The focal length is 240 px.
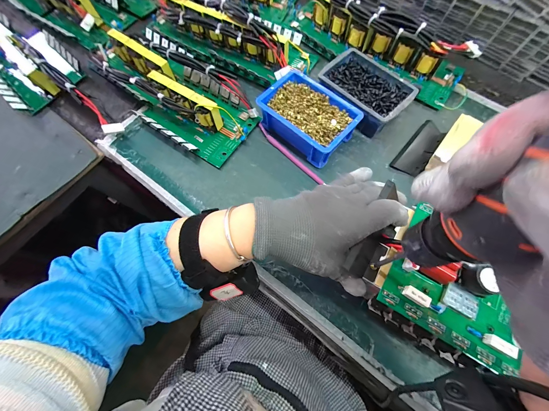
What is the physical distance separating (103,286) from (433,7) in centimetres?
69.8

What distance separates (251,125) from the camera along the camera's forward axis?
41.9cm

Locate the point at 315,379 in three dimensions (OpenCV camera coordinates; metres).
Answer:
(0.072, 0.305, 0.414)

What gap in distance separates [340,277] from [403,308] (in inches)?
2.53

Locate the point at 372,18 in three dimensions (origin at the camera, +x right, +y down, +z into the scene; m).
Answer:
(0.174, -0.332, 0.418)

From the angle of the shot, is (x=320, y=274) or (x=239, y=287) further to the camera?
(x=239, y=287)

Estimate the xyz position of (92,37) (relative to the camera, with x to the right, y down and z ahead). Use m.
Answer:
(-0.388, -0.358, 0.504)

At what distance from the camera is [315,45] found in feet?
1.60

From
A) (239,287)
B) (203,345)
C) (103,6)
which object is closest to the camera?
(239,287)

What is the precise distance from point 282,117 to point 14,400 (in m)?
0.38

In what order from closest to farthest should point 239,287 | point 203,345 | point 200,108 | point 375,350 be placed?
point 239,287 → point 375,350 → point 200,108 → point 203,345

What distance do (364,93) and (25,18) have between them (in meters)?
0.78

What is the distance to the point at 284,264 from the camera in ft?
1.11

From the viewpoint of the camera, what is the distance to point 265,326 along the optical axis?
445mm

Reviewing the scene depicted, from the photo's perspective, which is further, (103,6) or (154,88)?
(103,6)

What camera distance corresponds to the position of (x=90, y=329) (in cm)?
19.6

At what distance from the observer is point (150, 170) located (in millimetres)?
394

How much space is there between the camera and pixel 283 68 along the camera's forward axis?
1.400ft

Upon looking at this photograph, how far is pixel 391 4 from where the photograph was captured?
0.51m

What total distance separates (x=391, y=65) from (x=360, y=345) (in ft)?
1.61

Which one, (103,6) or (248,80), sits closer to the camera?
(248,80)

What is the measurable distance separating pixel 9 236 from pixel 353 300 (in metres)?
0.53

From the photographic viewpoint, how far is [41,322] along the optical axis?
18.7 cm
